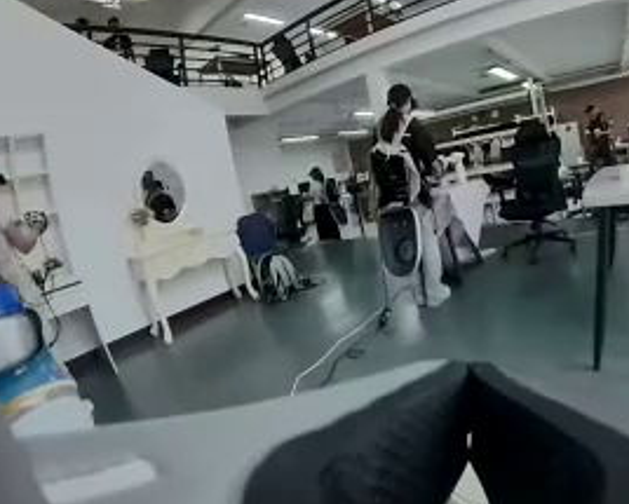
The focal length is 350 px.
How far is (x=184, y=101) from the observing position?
12.622 feet

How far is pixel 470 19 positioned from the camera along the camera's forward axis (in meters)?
3.231

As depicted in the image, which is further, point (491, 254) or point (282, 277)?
point (282, 277)

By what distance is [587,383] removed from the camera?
1.109 m

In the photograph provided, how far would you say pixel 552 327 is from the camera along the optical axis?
1.580 meters

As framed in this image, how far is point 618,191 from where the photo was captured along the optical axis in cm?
105.2

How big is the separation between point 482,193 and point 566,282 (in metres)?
1.080

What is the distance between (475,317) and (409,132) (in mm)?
1288

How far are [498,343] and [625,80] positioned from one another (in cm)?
713.0

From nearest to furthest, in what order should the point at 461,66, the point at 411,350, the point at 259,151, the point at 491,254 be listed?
1. the point at 411,350
2. the point at 491,254
3. the point at 461,66
4. the point at 259,151

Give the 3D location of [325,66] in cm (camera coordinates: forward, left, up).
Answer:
(496.3, -0.2, 269.4)

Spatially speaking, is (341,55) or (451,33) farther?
(341,55)

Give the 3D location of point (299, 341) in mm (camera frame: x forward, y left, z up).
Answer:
(2587, 119, -611)

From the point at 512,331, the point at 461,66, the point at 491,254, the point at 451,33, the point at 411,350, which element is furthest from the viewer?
the point at 461,66

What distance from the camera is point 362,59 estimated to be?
4514 mm

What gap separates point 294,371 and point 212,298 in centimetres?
230.6

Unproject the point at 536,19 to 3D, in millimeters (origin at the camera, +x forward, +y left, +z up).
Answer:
(2775, -2208, 2549)

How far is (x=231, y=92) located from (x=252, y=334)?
4.336 metres

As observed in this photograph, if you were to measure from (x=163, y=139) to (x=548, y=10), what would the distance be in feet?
13.911

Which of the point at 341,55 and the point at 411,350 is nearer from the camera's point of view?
the point at 411,350

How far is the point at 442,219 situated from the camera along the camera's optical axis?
2290 mm

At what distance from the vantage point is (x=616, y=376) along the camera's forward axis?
1.055 m

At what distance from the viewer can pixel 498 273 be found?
2.558 m
